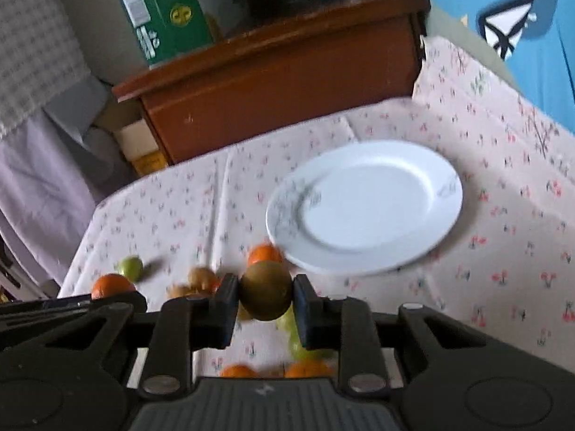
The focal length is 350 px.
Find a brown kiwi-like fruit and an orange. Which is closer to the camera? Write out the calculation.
Brown kiwi-like fruit: at (267, 281), depth: about 13.2 cm
Orange: at (108, 285), depth: about 19.5 cm
Comparison: 13.2 < 19.5
Closer: brown kiwi-like fruit
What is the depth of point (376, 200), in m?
0.35
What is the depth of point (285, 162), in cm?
46.7
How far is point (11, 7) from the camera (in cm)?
49.1
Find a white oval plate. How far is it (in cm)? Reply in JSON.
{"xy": [371, 207], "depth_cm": 34.1}
